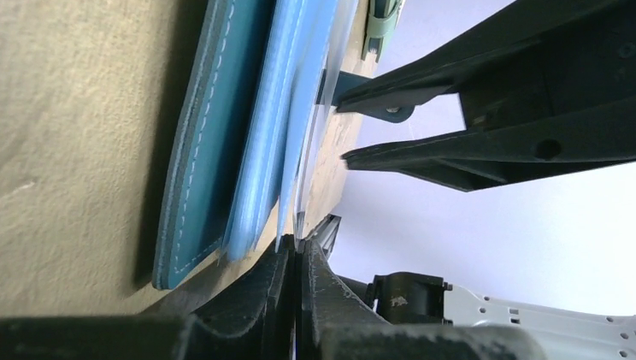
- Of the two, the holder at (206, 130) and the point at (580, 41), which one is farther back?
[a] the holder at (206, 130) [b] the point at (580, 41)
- [b]
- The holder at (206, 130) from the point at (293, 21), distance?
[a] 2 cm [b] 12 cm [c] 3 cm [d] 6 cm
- [c]
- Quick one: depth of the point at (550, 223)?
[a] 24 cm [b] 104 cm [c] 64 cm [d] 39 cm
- [c]
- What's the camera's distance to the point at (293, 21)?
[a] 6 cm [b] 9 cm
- [b]
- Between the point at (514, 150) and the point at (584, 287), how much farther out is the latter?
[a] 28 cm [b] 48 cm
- [b]
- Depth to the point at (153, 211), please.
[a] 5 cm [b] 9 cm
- [b]
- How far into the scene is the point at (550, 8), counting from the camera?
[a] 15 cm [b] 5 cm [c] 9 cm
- [a]
